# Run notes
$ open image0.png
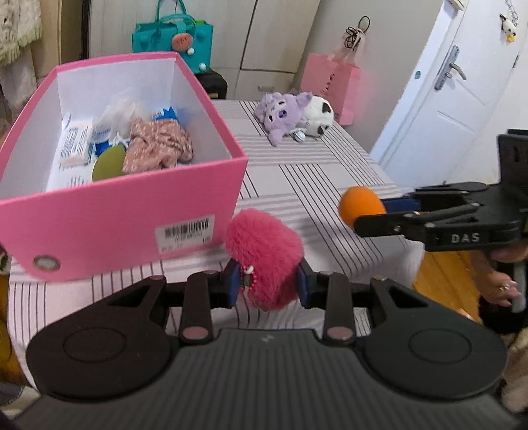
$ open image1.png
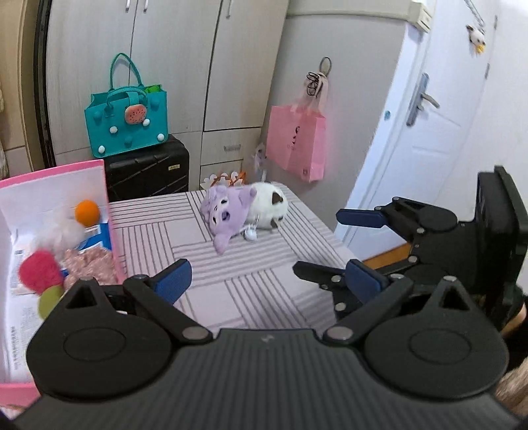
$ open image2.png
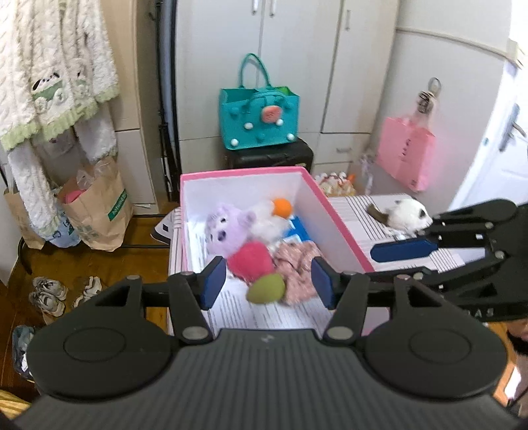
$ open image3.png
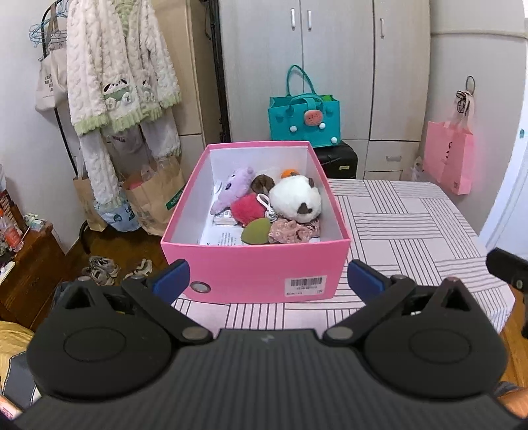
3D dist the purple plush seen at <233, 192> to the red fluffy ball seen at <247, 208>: 4 cm.
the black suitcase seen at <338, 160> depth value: 101 cm.
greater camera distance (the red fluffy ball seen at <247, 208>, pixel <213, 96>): Pixel <213, 96>.
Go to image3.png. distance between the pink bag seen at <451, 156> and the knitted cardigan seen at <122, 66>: 139 cm.
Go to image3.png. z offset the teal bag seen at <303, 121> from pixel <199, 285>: 68 cm.
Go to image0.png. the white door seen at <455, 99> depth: 82 cm.
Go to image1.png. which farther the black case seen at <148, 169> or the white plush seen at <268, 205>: The black case.
